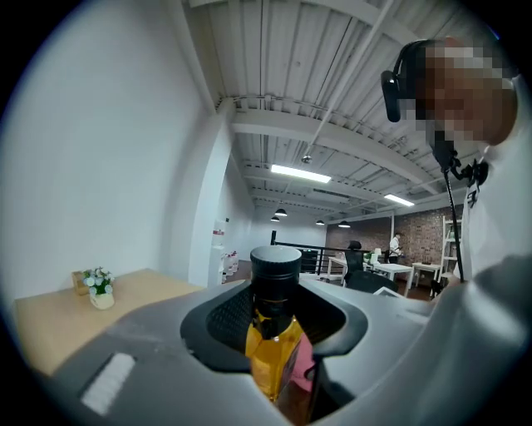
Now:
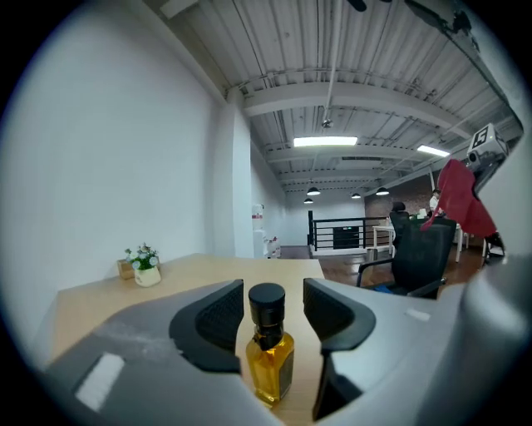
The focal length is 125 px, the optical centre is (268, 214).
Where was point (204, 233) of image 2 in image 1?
[160, 247]
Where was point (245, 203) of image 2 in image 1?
[209, 218]
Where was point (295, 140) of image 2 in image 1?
[274, 165]
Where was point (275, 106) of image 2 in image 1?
[263, 129]
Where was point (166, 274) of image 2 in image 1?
[119, 295]
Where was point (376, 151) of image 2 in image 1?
[346, 189]
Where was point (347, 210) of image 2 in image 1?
[310, 234]
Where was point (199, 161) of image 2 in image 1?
[168, 171]
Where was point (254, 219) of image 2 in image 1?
[215, 235]
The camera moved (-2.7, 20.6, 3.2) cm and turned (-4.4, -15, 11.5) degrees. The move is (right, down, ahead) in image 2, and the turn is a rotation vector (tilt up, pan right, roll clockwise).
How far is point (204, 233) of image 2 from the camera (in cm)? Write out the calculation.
Same point in image 1: (160, 247)
Lens distortion: too large to triangulate
Depth ~ 114.1 cm
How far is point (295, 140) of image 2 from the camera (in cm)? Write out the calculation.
Same point in image 1: (274, 165)
Lens distortion: too large to triangulate
Depth ~ 195.5 cm
